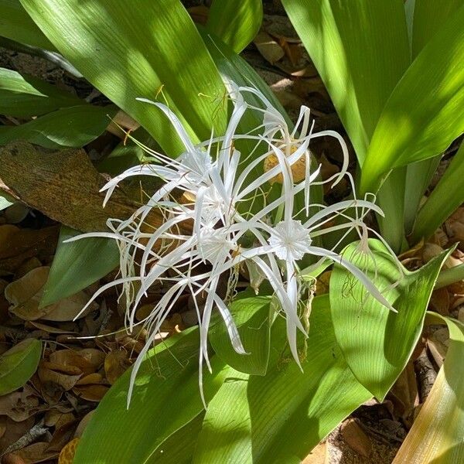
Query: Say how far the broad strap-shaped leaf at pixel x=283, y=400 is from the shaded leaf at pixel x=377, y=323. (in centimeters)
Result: 10.2
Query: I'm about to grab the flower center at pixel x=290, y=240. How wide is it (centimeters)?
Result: 2.8
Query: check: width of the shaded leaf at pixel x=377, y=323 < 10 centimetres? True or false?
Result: True.
